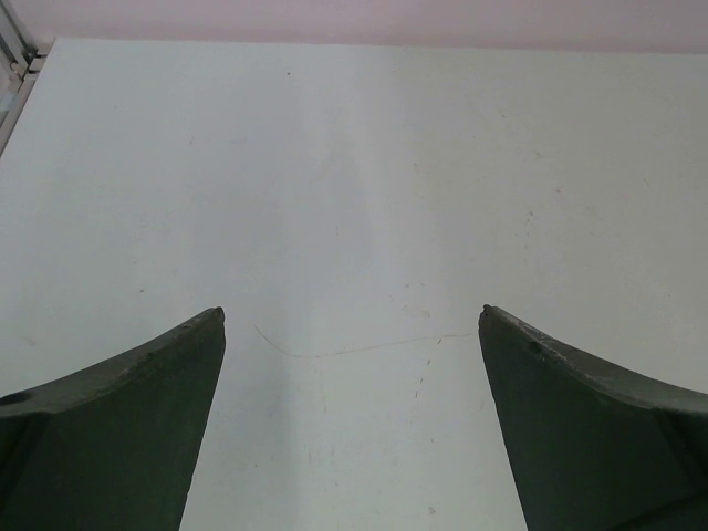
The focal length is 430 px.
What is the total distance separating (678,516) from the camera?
6.3cm

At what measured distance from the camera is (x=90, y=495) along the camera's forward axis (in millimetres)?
75

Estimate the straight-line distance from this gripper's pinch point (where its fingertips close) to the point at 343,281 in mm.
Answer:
199

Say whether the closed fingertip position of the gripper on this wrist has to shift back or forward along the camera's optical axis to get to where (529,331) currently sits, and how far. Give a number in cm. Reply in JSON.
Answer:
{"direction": "back", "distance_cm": 3.1}

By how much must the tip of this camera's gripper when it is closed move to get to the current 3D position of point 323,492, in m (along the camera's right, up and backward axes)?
(-0.019, -0.120, -0.115)

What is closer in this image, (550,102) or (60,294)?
(60,294)

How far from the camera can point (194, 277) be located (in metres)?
0.337

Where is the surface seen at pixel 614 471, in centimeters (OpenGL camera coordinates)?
(4.4, -3.4, -7.3)

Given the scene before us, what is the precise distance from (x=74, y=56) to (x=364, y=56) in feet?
1.063

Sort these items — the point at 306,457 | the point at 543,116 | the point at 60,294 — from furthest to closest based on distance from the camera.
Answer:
the point at 543,116, the point at 60,294, the point at 306,457

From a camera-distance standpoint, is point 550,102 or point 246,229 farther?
point 550,102

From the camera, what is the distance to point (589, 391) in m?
0.080

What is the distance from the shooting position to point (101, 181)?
380 millimetres

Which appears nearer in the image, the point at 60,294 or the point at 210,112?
the point at 60,294

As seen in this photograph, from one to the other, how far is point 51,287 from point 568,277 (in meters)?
0.414

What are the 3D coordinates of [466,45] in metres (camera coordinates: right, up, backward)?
(0.141, 0.290, -0.559)

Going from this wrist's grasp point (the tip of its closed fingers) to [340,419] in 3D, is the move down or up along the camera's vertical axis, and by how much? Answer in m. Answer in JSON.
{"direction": "down", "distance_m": 0.083}

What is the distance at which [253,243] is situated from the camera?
359 millimetres

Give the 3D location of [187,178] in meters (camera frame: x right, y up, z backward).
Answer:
(-0.155, 0.082, -0.391)

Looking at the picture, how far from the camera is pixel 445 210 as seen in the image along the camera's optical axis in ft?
1.309

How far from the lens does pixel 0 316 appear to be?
30.5 centimetres

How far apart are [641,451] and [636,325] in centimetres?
34.1

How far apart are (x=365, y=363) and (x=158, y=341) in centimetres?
21.3

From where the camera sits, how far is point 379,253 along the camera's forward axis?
36.5cm

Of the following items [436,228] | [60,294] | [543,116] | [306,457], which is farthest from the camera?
[543,116]

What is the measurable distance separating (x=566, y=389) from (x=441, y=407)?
224 mm

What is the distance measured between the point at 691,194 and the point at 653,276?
13.4cm
